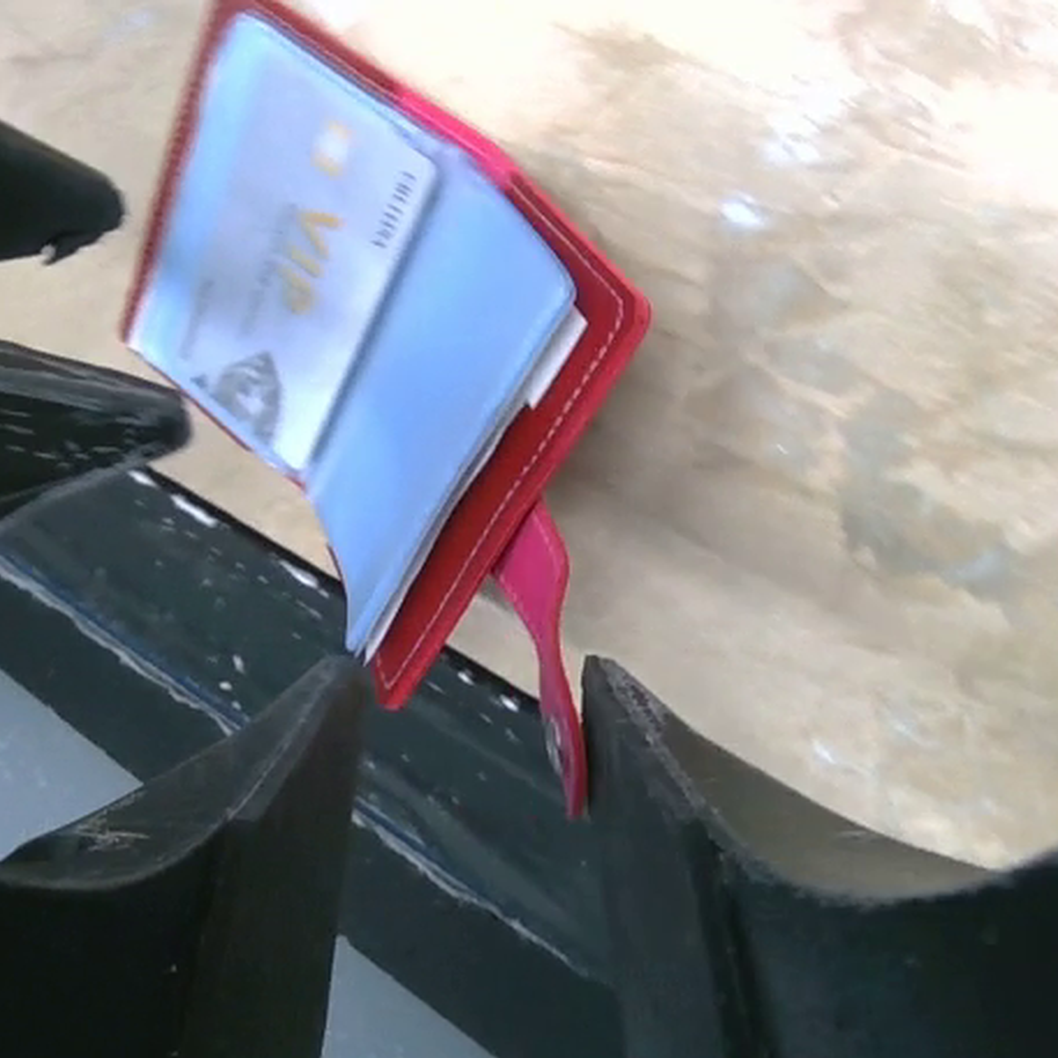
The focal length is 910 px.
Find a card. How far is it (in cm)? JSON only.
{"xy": [302, 195], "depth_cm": 21.3}
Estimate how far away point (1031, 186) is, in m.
0.153
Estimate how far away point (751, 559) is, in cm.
19.6
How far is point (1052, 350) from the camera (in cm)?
15.8
